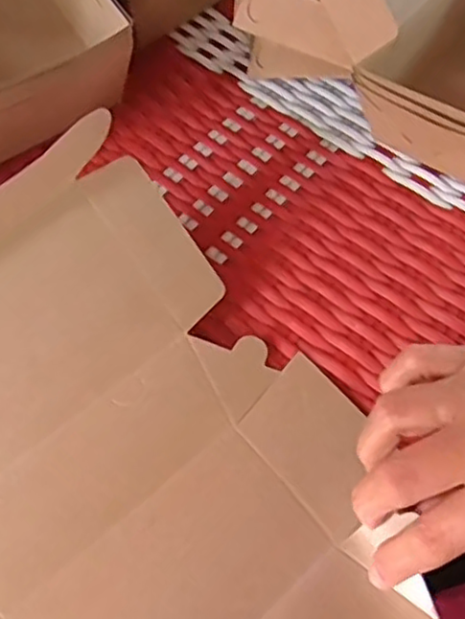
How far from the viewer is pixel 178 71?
1.440 feet

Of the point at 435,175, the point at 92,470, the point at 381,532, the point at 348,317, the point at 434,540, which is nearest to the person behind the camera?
the point at 434,540

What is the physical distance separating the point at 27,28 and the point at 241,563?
32.7 cm

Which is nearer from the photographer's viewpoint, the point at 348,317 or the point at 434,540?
the point at 434,540

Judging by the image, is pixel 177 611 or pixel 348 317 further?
pixel 348 317

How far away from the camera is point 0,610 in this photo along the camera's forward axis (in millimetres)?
290

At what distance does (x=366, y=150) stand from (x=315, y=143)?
0.104ft

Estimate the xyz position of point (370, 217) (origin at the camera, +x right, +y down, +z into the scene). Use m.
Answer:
(0.080, -0.053, 0.377)

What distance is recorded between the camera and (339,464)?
30.9cm

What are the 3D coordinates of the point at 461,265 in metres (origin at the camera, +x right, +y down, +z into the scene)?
(0.126, -0.024, 0.358)

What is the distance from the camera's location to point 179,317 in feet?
1.09

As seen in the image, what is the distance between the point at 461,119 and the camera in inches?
13.12

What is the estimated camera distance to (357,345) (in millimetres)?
341

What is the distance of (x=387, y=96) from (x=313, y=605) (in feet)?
0.83

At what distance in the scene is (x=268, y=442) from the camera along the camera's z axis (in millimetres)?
317

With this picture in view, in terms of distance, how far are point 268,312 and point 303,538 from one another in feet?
0.37

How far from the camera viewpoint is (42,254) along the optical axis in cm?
32.6

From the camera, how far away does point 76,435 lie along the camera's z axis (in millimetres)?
317

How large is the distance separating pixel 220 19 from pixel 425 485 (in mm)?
353

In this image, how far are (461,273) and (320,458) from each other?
0.425 ft

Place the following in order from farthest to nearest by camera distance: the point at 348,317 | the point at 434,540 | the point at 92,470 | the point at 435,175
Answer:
the point at 435,175 → the point at 348,317 → the point at 92,470 → the point at 434,540

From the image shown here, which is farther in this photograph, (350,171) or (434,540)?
(350,171)

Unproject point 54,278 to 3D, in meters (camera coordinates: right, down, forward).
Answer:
(-0.083, -0.015, 0.325)
